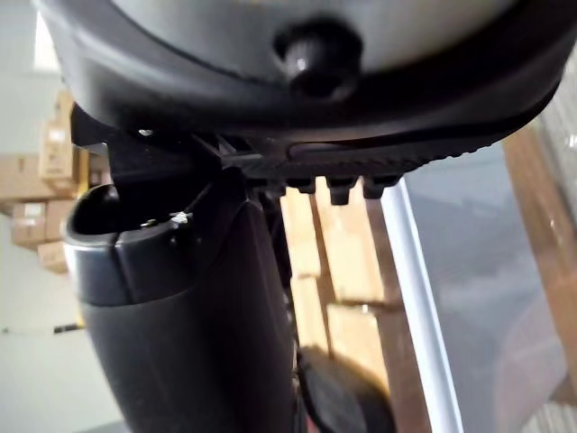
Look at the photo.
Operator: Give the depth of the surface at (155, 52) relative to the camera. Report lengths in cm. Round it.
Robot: The distance between the lens and the surface at (155, 52) is 5 cm.
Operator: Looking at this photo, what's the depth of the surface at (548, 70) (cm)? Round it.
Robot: The distance between the lens and the surface at (548, 70) is 5 cm.
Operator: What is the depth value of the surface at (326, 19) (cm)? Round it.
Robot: The estimated depth of the surface at (326, 19) from the camera is 4 cm.
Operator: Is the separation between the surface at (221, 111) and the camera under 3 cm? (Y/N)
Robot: N
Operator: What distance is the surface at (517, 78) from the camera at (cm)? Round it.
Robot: The range from the camera to the surface at (517, 78) is 5 cm.
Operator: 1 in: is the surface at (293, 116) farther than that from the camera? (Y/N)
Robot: Y
